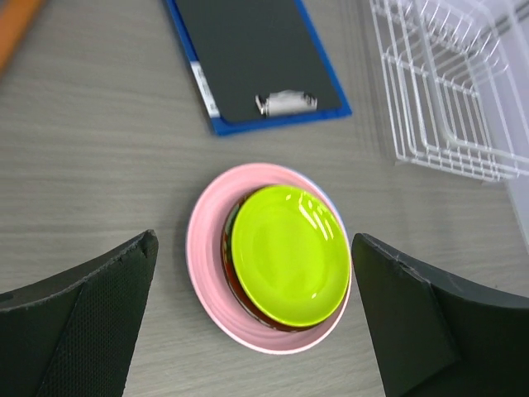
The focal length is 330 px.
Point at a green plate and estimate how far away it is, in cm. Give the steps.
Pixel: (291, 254)
Opposite edges: (261, 189), (320, 321)
Size in the image = sqrt((320 - 261)^2 + (321 - 189)^2) = 145 px
Actual size ≈ 14.9 cm
Depth = focal length * actual size / size in the image = 330 * 14.9 / 145 = 33.9 cm
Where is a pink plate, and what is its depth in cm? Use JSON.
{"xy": [241, 179], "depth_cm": 35.7}
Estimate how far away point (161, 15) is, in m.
0.405
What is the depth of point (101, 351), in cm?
9.6
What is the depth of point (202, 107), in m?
0.392
